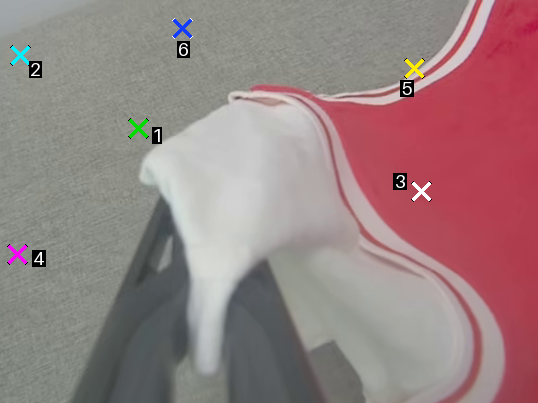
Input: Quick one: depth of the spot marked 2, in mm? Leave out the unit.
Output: 360
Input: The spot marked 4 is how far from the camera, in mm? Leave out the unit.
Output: 253
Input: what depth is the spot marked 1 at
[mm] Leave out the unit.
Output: 293
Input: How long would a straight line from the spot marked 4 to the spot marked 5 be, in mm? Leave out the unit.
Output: 235
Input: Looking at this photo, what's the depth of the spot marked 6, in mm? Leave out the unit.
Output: 350
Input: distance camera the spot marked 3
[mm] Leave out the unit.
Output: 236
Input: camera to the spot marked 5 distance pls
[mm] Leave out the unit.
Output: 299
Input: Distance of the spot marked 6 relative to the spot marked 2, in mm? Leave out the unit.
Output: 122
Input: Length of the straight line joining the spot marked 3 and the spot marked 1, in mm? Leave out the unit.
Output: 155
